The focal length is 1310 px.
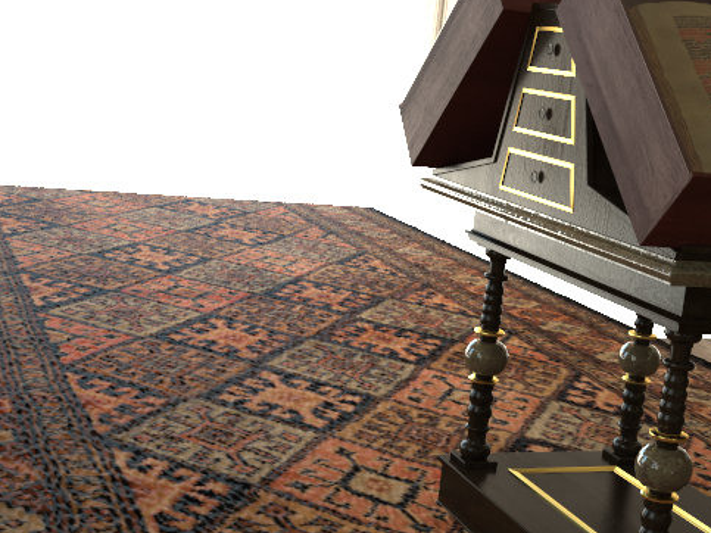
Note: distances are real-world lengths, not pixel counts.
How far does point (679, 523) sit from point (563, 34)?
1658 millimetres

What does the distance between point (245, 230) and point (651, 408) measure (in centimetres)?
493

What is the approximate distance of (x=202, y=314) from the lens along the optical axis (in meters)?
7.38

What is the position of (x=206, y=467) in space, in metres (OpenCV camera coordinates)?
(-0.54, 0.74, 4.87)

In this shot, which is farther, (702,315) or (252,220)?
(252,220)

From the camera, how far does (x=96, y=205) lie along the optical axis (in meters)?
11.0

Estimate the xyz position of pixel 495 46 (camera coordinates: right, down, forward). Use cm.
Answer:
(44, -69, 405)

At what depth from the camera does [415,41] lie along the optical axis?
20.9 meters

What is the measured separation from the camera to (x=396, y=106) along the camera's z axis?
21.5m

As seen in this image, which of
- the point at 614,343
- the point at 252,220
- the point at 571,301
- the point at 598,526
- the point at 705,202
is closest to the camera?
the point at 705,202

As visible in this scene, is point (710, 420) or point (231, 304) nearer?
point (710, 420)

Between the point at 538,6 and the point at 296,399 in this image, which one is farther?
the point at 296,399

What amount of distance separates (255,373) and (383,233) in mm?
5041

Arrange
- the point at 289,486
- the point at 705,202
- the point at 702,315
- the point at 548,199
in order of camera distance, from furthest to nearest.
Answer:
1. the point at 289,486
2. the point at 548,199
3. the point at 702,315
4. the point at 705,202

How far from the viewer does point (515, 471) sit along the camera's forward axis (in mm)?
4585

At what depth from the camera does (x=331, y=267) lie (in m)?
9.28

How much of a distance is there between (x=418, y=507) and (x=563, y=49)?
5.87 ft

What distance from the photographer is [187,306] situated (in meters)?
7.53

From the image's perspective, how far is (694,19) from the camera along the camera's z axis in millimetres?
3322

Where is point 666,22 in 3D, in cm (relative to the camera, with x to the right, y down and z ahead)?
(79, -62, 327)

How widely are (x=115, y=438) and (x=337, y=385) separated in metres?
1.38

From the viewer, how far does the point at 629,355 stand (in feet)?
15.6

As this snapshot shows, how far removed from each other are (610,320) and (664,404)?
5009 millimetres
